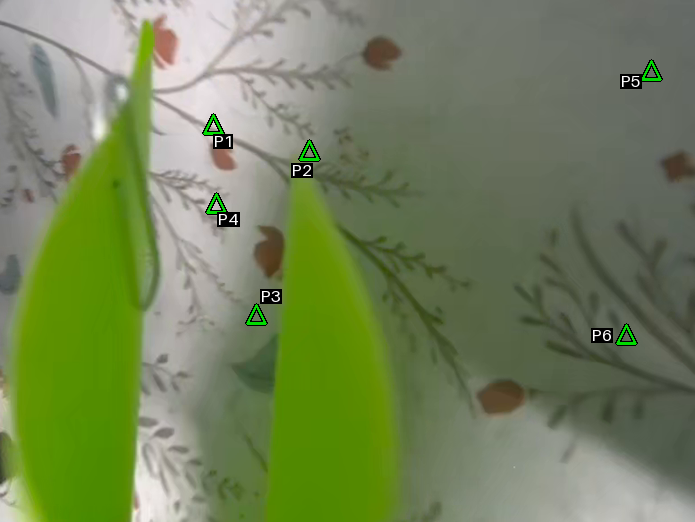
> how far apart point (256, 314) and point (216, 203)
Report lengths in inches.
Approx. 1.0 inches.
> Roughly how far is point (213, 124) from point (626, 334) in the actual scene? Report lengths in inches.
Approx. 3.4 inches.
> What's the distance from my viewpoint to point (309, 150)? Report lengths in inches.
Approx. 4.9 inches.
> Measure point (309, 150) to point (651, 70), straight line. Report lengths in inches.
Approx. 2.3 inches.
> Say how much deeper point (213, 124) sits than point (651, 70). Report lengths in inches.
Approx. 1.6 inches.
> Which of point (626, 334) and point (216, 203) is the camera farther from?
Point (216, 203).
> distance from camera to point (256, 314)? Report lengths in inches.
Approx. 5.6 inches.
